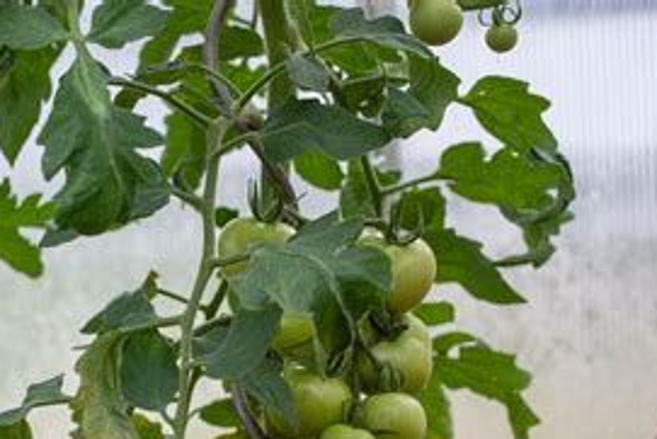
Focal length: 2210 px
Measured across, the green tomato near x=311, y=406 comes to 0.06 metres.
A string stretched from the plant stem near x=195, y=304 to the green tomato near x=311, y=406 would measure 0.11 metres.
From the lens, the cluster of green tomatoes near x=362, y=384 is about 1.56 metres away.
